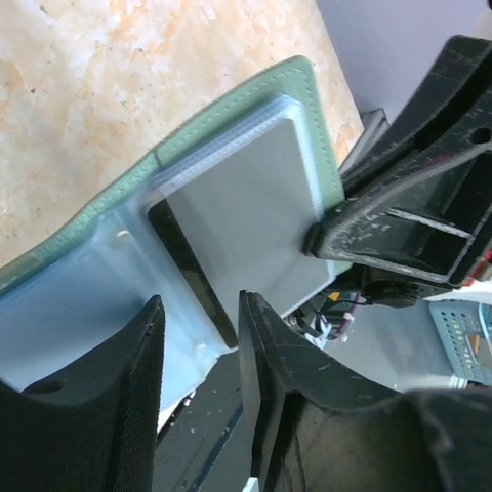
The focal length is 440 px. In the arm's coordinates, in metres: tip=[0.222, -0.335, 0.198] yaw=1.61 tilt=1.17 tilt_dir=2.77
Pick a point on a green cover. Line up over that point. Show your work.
Green cover: pixel (288, 79)
Going straight down, the gripper lands at: (195, 303)
Offset right in the image ≈ 0.001 m
Offset up in the image ≈ 0.067 m
Image right, in the arm's axes = (cos(yaw), sin(yaw)) = (cos(1.61), sin(1.61)) = (-0.039, 0.999)
Image up, in the arm's axes = (-sin(yaw), cos(yaw)) = (-0.999, -0.039)
Move = offset right × image right + offset up × image up = 0.001 × (-0.039, 0.999) + 0.067 × (-0.999, -0.039) = (-0.067, -0.002) m
New position = tip + move = (0.222, -0.335) + (-0.067, -0.002) = (0.155, -0.337) m
Length of the move = √((-0.067)² + (-0.002)²) = 0.067 m
Lined up before moving (within 0.02 m)? 0.067 ≥ 0.02, so no
